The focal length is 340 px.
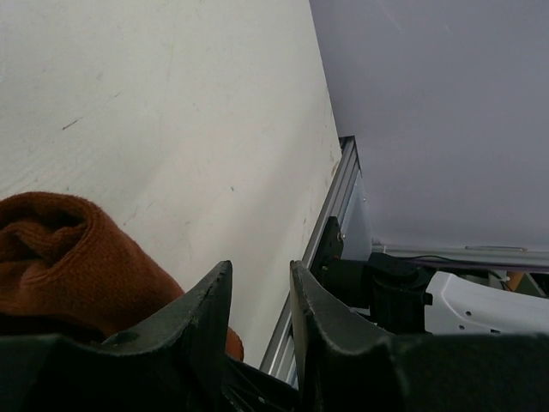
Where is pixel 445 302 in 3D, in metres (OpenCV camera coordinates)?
(0.175, 0.099, 0.351)

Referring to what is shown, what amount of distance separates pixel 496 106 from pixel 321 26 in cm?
30.0

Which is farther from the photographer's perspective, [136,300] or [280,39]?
[280,39]

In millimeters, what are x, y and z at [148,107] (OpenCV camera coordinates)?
(-81, -62, 205)

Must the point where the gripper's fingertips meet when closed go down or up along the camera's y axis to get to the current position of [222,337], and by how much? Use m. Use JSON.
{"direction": "down", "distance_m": 0.019}

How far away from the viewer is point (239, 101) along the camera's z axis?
297mm

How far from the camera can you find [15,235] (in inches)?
4.54

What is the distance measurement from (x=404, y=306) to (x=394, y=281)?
3.0 centimetres

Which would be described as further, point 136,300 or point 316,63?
point 316,63

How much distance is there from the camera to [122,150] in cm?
18.8

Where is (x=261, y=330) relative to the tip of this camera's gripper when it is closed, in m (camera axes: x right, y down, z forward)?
(-0.011, 0.097, 0.186)

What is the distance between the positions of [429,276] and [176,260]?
292 millimetres

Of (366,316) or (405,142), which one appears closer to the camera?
(366,316)

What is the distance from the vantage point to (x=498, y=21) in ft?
1.457

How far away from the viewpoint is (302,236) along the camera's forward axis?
428 mm

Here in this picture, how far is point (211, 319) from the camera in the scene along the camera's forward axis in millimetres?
93

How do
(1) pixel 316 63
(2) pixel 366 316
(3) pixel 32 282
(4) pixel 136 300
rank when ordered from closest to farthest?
(3) pixel 32 282, (4) pixel 136 300, (2) pixel 366 316, (1) pixel 316 63

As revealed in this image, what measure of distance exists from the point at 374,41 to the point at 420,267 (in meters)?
0.345

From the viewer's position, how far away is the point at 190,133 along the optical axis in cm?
23.9

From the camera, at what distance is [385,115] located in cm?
58.8

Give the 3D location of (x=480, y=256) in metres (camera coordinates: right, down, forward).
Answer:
(0.426, 0.101, 0.703)

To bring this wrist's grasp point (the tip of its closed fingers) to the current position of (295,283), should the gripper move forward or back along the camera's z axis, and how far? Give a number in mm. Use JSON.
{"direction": "back", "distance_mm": 34}

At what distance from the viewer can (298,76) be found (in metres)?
0.417

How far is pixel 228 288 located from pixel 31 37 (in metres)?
0.140

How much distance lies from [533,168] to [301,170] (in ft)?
1.397

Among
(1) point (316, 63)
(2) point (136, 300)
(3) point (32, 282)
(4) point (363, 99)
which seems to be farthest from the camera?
(4) point (363, 99)

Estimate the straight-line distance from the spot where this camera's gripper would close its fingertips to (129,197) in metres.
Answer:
0.095
